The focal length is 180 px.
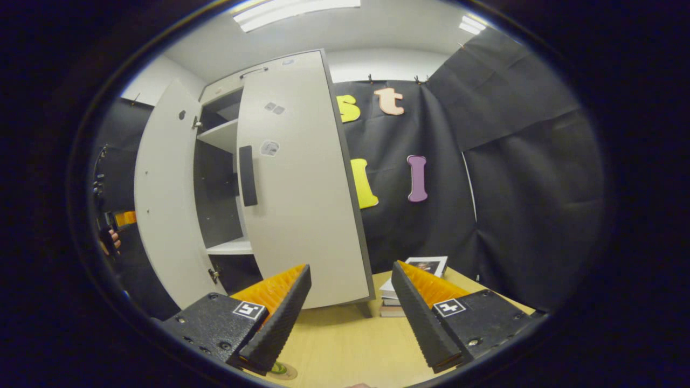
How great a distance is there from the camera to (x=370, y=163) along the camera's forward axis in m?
0.912

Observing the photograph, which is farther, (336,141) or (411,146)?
(411,146)

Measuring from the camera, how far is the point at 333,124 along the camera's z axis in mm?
388

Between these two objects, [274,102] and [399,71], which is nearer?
[274,102]

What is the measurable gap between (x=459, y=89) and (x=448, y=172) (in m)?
0.621

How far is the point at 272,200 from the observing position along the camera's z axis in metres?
0.354

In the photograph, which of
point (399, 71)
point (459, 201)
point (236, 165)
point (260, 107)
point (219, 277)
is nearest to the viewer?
point (260, 107)

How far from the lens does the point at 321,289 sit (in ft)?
1.193

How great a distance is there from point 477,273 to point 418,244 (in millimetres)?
526

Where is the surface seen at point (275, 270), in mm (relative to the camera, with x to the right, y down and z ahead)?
(-163, 190, 343)

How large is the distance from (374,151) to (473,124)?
24.58 inches

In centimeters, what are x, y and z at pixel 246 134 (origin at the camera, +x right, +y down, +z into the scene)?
(-24.1, -17.3, 34.2)

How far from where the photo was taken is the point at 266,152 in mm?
355

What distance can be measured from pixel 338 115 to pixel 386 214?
26.23 inches

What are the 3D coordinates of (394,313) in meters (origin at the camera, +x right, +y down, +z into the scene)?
(0.151, 0.415, 0.416)

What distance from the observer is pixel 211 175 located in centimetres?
51.0

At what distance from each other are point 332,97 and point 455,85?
3.019 feet

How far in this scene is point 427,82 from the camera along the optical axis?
932 mm

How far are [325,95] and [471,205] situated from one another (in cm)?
100.7

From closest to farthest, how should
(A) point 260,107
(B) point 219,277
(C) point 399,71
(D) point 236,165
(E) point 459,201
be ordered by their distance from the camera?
(A) point 260,107 < (B) point 219,277 < (D) point 236,165 < (E) point 459,201 < (C) point 399,71

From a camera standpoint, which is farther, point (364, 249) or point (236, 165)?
point (236, 165)

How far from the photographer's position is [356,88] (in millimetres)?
995

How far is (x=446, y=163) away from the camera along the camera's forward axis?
888mm
